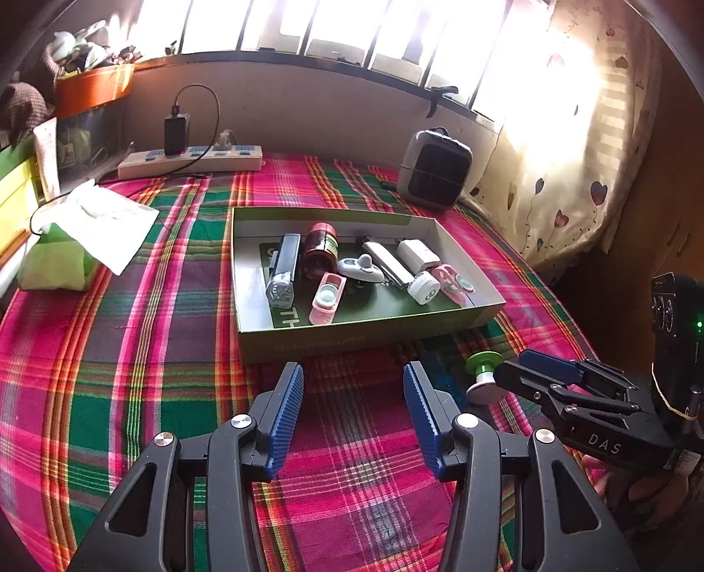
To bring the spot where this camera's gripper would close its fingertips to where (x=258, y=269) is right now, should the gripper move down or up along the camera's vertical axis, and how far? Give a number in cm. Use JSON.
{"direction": "up", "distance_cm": 6.0}

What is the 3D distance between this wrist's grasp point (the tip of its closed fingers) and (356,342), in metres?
0.054

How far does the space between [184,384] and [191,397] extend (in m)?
0.010

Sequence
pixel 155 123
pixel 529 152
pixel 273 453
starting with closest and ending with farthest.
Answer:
pixel 273 453, pixel 155 123, pixel 529 152

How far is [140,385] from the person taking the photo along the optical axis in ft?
0.419

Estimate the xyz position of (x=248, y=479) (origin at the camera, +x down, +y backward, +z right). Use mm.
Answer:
(52, -62, -30)

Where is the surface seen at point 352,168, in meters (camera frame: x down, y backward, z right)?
(-0.268, -0.511, 0.003)

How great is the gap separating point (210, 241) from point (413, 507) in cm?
27.7

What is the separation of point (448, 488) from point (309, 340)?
13.3 centimetres

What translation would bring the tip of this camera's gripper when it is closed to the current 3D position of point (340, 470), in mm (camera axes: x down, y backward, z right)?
(63, -3, -6)

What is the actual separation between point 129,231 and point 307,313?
0.206 meters

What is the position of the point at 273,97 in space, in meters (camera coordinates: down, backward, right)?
(-0.418, -0.433, -0.163)

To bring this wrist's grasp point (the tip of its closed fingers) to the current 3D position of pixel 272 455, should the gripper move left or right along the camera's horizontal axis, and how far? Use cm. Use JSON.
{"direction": "left", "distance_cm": 2.3}

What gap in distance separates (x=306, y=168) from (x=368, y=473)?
46.8cm

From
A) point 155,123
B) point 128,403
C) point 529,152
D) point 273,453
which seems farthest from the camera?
point 529,152

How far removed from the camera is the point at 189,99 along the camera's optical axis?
14.86 inches

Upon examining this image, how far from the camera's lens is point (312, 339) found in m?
0.164

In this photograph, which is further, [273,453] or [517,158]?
[517,158]

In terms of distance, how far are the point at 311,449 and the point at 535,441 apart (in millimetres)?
119

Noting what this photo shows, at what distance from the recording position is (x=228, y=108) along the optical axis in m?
0.422

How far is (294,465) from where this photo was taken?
0.128 metres

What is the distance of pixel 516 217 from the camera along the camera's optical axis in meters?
0.561

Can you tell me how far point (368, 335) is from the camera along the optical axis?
7.19 inches

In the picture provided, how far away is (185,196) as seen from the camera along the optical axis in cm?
28.7

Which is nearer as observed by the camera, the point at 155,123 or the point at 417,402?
the point at 417,402

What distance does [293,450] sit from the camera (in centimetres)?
13.5

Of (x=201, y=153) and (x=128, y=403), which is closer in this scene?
(x=128, y=403)
